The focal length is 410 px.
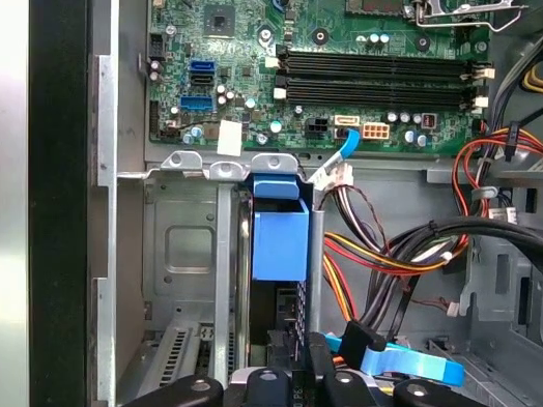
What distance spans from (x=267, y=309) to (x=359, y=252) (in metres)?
0.106

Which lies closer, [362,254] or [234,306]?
[234,306]

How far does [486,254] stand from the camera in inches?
10.78

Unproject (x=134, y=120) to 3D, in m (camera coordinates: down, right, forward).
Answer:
(-0.052, -0.086, 0.253)

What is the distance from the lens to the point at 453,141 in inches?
12.22

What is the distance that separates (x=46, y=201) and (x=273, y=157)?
8.1cm

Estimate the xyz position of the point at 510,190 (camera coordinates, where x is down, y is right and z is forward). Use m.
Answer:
(-0.009, 0.165, 0.286)

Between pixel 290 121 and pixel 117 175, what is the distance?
6.85 inches

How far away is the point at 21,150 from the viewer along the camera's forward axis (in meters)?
0.300

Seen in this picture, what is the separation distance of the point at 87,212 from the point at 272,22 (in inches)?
8.45

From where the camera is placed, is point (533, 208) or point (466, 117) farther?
point (466, 117)

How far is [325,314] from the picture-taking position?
31.4cm

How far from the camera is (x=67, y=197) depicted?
5.31 inches

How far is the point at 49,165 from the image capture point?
13.3cm

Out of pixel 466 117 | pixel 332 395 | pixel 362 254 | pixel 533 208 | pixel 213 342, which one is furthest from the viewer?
pixel 466 117

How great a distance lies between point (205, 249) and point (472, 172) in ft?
0.689

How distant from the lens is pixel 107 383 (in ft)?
0.482

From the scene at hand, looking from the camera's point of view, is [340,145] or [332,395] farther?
[340,145]

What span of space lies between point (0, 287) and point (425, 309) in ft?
1.094

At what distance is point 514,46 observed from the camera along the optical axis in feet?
1.044

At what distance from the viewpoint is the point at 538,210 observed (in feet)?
0.844

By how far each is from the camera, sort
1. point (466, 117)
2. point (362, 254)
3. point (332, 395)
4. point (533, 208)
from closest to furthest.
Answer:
1. point (332, 395)
2. point (362, 254)
3. point (533, 208)
4. point (466, 117)

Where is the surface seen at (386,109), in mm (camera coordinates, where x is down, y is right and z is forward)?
(-70, 84, 303)
